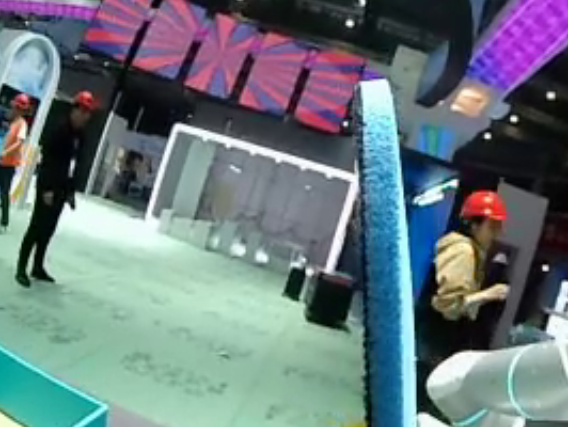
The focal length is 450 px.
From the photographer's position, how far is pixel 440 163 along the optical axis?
646.8cm

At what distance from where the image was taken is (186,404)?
265.4cm

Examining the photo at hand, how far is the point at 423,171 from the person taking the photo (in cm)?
654.6

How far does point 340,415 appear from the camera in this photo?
3051 millimetres

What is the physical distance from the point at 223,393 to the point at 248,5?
6.68 meters

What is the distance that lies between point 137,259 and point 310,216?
287.2 centimetres

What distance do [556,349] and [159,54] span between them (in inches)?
324.38

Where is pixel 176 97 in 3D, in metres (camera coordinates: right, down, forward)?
(-2.085, -2.121, 8.084)

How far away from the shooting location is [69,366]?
103.45 inches

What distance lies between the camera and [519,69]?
605.7cm

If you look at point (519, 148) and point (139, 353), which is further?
point (519, 148)

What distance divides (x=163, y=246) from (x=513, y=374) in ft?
23.10

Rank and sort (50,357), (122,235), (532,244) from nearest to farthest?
(50,357) < (532,244) < (122,235)

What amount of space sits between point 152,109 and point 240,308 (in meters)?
4.73

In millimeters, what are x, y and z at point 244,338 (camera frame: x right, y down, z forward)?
(-413, 1167, 4227)

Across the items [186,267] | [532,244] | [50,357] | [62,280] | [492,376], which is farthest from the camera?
[186,267]

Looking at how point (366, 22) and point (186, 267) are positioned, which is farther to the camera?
point (366, 22)

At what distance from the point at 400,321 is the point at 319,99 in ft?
24.91

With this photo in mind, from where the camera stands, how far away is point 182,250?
731.6 cm

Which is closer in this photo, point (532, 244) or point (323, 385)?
point (323, 385)

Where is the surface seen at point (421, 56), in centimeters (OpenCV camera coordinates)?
(215.8, -266.8, 701.5)

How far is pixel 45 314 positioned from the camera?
3268 mm

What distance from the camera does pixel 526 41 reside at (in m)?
5.42
